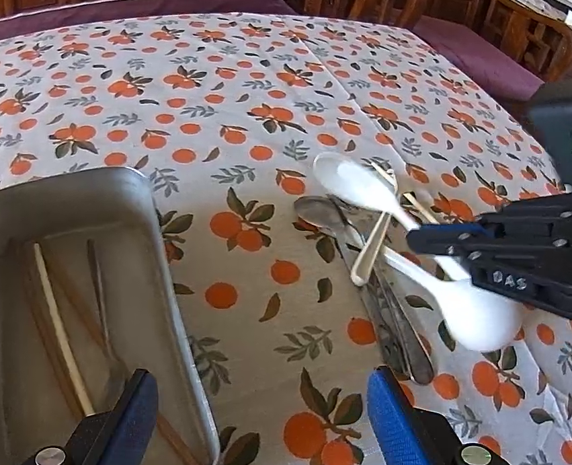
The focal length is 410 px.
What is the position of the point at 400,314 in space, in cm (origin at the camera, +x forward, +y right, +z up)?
(27.9, 8.1, -5.6)

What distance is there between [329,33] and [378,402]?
677 mm

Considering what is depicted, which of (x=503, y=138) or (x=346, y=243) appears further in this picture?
(x=503, y=138)

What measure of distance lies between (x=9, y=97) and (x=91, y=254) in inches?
11.69

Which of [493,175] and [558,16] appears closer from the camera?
[493,175]

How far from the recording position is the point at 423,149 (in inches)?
17.30

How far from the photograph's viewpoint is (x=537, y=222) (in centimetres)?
21.8

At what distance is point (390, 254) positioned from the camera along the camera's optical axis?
0.301 m

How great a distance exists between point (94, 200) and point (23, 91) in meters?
0.284

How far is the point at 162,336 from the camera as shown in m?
0.237

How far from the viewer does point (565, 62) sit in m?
1.054

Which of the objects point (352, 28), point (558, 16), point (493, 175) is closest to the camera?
point (493, 175)

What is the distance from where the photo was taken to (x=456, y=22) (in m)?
1.424

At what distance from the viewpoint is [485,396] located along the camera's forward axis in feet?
0.801

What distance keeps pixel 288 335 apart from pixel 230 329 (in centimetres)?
3.7

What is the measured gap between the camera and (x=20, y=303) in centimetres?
23.0

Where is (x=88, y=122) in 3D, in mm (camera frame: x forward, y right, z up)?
(377, -199, 116)

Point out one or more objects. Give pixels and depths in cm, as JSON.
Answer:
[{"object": "metal tray", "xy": [137, 262], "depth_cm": 27.1}, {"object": "orange-print tablecloth", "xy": [131, 96], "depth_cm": 41.9}, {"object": "spoon bowl", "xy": [484, 318], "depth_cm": 25.1}]
